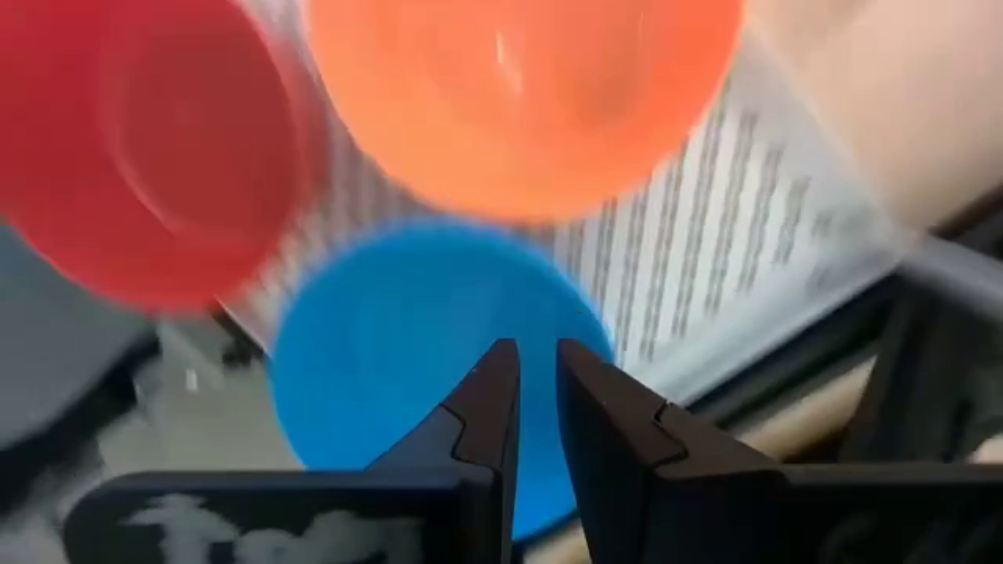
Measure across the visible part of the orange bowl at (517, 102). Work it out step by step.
Actual span ≈ 10.5 cm
Opposite edges: (339, 111), (702, 111)
Span in pixels = 702 - 339 = 363 px
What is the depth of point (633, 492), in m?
0.067
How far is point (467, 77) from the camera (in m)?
0.183
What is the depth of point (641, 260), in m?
0.204
